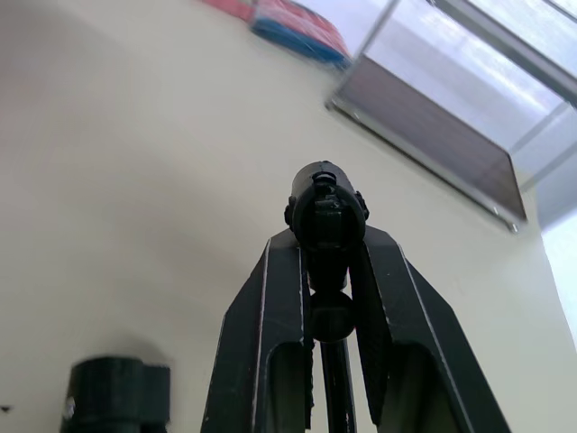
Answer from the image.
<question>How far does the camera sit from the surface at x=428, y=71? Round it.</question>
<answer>Roughly 59 cm from the viewpoint.</answer>
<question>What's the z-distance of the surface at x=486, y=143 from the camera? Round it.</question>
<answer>Somewhere near 61 cm.</answer>
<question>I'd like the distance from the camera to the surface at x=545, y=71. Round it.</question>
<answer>It's roughly 41 cm from the lens.</answer>
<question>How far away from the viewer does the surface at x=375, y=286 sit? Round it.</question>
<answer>I'd say 7 cm.</answer>
